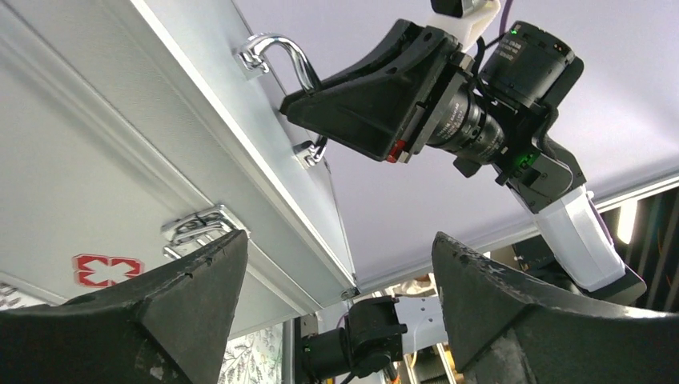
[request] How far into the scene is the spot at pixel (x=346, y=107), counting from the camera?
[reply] approximately 24.7 cm
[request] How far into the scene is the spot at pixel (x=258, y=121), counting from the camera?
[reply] approximately 19.9 cm
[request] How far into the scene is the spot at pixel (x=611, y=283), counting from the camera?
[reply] approximately 42.1 cm
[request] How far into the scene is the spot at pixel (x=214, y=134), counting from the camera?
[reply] approximately 14.6 cm
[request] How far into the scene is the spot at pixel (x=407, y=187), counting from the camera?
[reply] approximately 76.6 cm
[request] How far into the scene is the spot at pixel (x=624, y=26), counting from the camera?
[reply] approximately 59.0 cm
